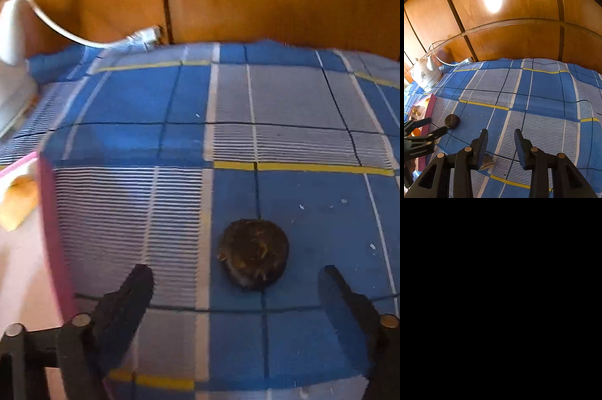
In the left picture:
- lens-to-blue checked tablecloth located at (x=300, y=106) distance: 9.1 in.
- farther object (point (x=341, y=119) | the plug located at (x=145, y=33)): The plug located at (x=145, y=33).
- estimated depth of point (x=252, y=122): 8.8 in.
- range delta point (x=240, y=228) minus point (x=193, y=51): -5.9 in.
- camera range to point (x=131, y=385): 4.8 in.
